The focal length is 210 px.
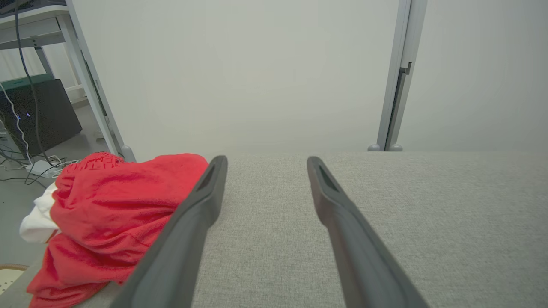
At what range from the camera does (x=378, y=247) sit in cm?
6.3

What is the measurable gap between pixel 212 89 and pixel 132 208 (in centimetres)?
56.3

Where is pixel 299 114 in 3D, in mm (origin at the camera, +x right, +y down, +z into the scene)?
(86, -117, 698)

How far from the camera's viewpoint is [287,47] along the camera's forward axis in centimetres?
61.0

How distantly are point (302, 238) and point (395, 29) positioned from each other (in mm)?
608

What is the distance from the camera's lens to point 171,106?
747 mm

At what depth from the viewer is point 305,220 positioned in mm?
267

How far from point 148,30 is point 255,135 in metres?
0.473

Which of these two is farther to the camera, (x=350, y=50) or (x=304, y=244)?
(x=350, y=50)

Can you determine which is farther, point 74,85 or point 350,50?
point 74,85

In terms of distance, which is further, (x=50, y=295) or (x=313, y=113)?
(x=313, y=113)

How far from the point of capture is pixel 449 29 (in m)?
0.533

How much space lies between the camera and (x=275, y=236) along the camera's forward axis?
250 millimetres

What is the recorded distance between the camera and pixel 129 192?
206 millimetres

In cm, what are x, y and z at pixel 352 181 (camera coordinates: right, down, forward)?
(12.6, 5.1, 33.4)

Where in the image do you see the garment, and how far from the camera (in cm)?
(115,214), 18.8 cm

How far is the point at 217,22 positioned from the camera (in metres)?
0.605

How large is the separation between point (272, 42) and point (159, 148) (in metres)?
0.598
